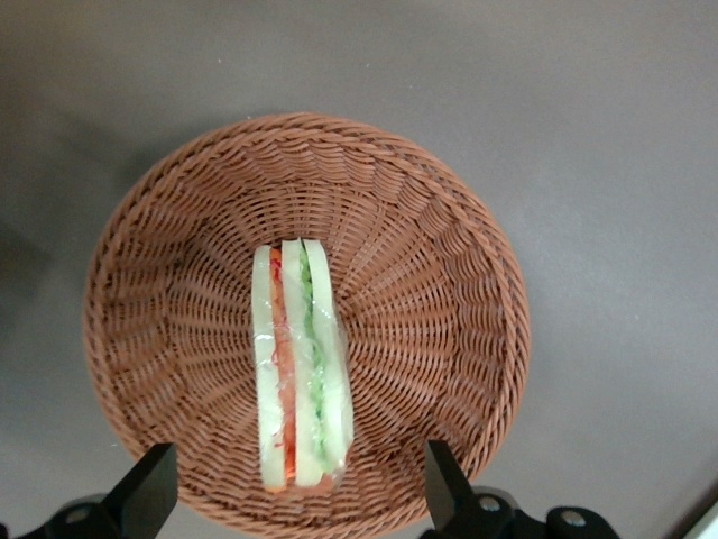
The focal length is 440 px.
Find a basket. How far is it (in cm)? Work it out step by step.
Position in the image: (439, 291)
Edges: (84, 325), (528, 325)
Size in the image = 528 - 84 = 444 px
True size: about 28.8 cm
Depth = focal length * true size / size in the image = 440 * 28.8 / 444 = 28.5 cm
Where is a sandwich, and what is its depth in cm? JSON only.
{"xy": [297, 359], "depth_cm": 24.7}
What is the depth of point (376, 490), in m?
0.32
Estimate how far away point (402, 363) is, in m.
0.32
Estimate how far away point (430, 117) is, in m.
0.31
